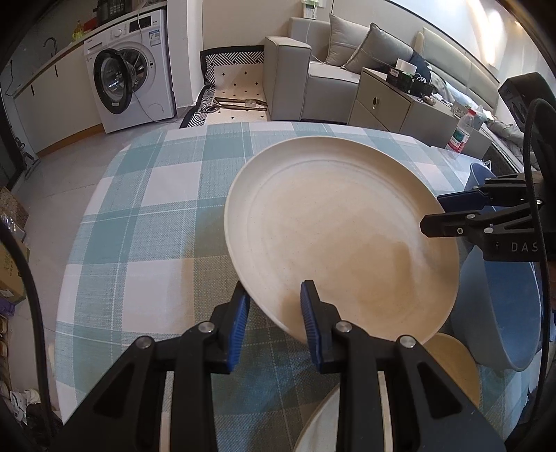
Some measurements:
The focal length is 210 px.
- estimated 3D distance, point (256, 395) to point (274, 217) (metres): 0.14
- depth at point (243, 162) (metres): 0.28
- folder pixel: Not in the image.
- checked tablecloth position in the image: (139, 209)
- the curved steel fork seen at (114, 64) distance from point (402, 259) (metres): Not found.
